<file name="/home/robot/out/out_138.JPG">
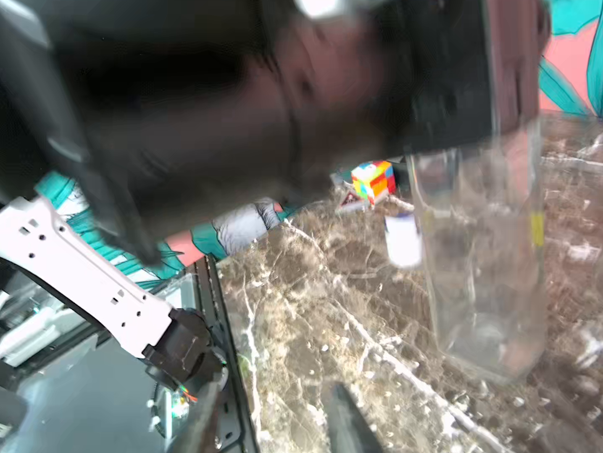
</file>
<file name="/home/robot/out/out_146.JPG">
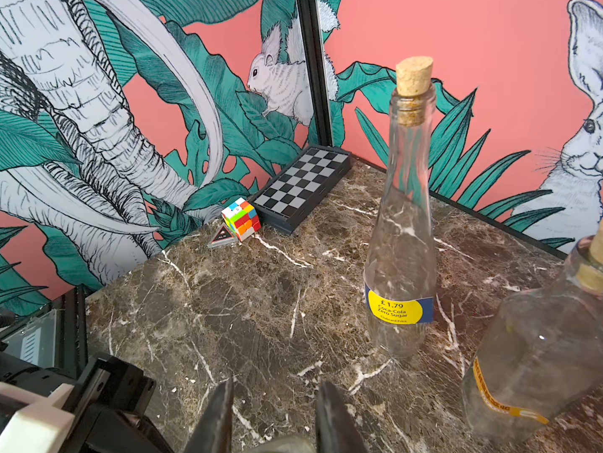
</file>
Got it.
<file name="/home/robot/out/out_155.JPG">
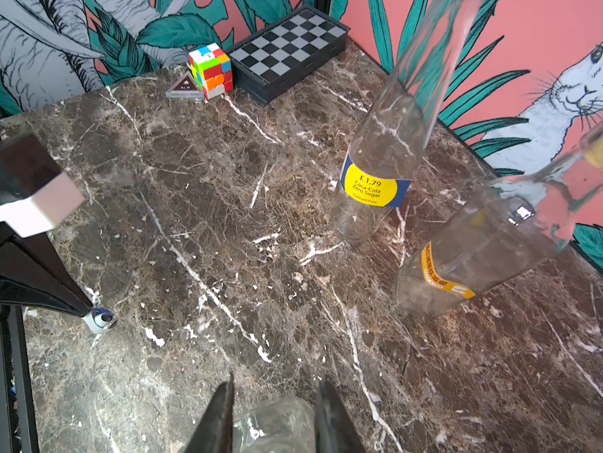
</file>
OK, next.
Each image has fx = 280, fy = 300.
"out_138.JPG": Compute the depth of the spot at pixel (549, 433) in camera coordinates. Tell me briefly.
Maybe 279 mm.
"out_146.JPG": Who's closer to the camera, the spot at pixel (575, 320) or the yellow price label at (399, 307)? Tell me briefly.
The spot at pixel (575, 320), it seems.
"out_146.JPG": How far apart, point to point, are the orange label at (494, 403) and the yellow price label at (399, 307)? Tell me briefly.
Around 102 mm, point to point.
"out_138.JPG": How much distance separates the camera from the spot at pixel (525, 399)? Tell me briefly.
Around 301 mm.
